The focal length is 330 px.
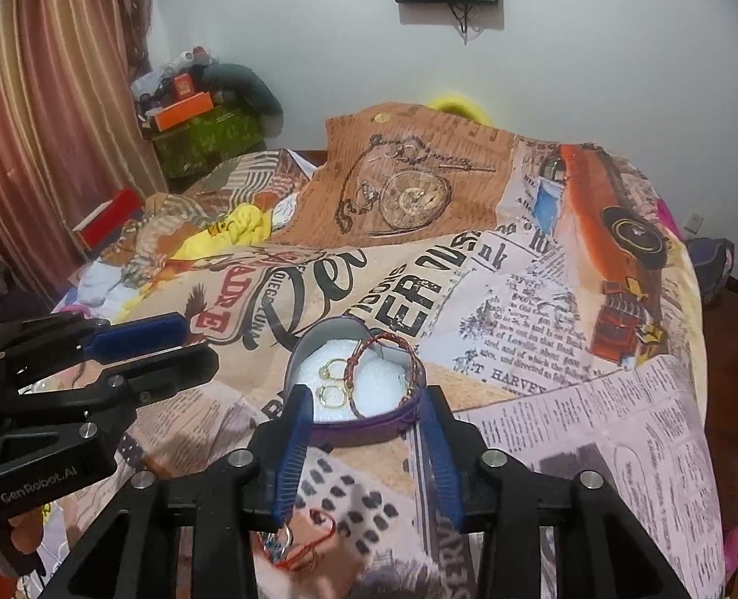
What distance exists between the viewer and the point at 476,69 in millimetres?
1041

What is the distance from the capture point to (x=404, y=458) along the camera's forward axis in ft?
0.681

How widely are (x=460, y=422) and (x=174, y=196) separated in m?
1.089

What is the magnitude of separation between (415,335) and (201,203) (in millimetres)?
906

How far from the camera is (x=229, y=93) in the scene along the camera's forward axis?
1.264 m

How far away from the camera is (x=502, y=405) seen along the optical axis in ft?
0.749

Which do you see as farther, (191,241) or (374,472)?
(191,241)

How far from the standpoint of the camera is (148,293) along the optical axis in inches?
15.11

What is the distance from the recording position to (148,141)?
1.357 meters

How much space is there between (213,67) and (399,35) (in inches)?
33.85

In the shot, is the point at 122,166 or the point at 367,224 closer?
the point at 367,224

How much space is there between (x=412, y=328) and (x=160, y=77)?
1.883 metres

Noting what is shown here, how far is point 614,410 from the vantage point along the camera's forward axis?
0.673 ft

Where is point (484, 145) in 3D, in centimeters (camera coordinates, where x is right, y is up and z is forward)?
(25.0, 33.6, 63.7)

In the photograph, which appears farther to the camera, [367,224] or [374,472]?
[367,224]

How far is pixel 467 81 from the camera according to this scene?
1097 millimetres

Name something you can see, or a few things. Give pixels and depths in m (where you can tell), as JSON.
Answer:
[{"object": "red bracelet", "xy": [307, 551]}, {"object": "bedspread", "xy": [588, 416], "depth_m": 0.207}, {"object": "braided bracelet", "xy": [373, 356]}, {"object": "heart tin", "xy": [357, 432], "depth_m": 0.201}]

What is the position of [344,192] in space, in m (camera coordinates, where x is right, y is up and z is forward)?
(-0.045, 0.203, 0.607)
